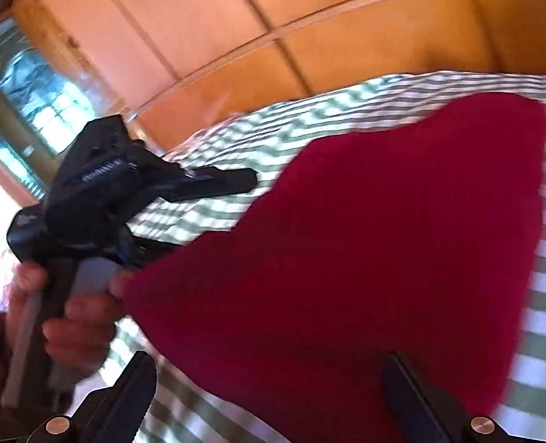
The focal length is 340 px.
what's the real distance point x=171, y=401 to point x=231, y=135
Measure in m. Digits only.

0.549

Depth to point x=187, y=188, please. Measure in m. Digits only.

0.193

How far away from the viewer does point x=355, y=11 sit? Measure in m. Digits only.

0.485

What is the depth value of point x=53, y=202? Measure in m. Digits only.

0.181

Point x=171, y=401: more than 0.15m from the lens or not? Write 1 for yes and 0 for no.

1

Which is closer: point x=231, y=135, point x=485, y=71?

point x=485, y=71

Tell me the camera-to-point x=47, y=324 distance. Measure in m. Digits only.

0.172

